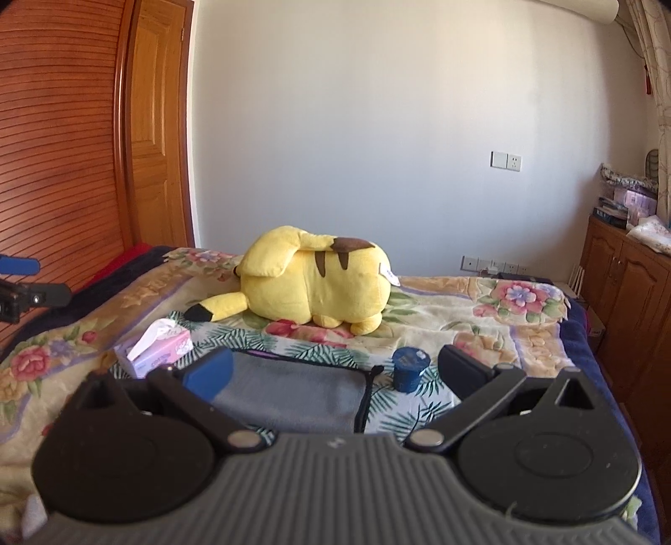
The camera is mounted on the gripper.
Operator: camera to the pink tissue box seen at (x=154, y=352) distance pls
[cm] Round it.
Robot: Approx. 50 cm.
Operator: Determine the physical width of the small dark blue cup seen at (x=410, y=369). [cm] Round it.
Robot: Approx. 5 cm.
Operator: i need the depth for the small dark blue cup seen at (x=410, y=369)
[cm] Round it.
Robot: Approx. 49 cm.
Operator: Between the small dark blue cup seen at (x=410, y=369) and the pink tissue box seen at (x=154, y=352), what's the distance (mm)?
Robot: Approx. 466 mm.
